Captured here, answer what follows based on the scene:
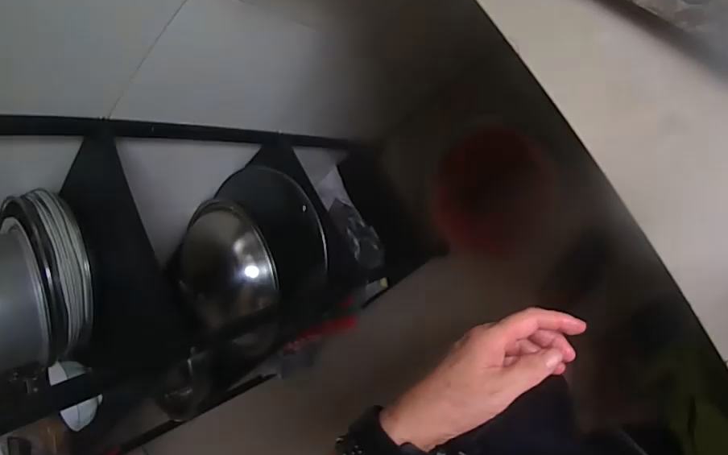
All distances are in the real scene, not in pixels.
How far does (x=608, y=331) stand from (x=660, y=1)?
878mm

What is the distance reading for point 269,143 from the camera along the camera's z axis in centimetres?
97.4

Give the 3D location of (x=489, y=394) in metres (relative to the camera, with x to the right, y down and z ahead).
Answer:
(0.076, 0.106, 0.294)

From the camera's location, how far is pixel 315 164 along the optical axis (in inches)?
49.47

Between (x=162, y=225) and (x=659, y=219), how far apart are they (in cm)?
111.2

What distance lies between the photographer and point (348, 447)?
0.309 meters

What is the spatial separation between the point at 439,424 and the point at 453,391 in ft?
0.077

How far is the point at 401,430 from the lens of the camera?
0.981 ft

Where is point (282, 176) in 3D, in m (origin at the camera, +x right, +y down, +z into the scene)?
(-0.157, -0.095, 0.939)

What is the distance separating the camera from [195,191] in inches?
42.61

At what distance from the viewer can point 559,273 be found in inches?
41.67

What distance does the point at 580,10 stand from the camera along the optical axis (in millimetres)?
316

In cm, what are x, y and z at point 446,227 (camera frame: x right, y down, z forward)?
(19.2, 0.0, 114.8)

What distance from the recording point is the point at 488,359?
310mm

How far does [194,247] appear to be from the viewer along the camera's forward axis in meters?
1.004
